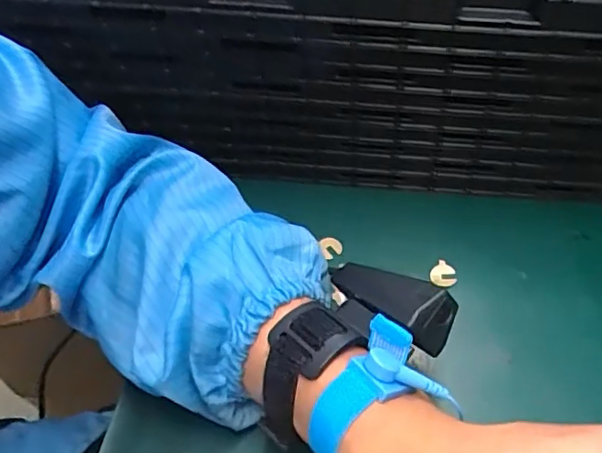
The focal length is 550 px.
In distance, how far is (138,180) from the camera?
33.6 cm

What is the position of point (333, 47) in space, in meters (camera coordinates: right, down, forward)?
(0.021, -0.110, 0.327)

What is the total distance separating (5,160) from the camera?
0.302 m

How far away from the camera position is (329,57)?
334 mm

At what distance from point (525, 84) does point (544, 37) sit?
0.034 metres

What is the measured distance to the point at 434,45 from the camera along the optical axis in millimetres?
311

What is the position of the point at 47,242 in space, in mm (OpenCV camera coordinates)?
(-138, 7, 340)

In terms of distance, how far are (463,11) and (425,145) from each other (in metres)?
0.107

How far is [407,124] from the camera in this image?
1.197 feet

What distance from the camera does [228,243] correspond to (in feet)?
0.964

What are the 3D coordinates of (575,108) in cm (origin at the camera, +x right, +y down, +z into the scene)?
(17.9, -7.7, 32.7)

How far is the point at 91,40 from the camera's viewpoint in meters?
0.354

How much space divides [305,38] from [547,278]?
0.741 feet

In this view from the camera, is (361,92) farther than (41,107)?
Yes

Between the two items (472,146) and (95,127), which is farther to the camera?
(472,146)

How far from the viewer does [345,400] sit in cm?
24.1

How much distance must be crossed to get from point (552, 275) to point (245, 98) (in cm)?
24.2

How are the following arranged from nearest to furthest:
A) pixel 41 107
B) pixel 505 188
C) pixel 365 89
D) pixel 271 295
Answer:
pixel 271 295 < pixel 41 107 < pixel 365 89 < pixel 505 188

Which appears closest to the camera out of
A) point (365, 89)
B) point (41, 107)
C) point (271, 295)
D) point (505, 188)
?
point (271, 295)

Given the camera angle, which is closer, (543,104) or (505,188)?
(543,104)

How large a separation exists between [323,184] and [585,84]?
0.665 feet

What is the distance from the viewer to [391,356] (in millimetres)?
248

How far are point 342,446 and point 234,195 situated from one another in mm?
162
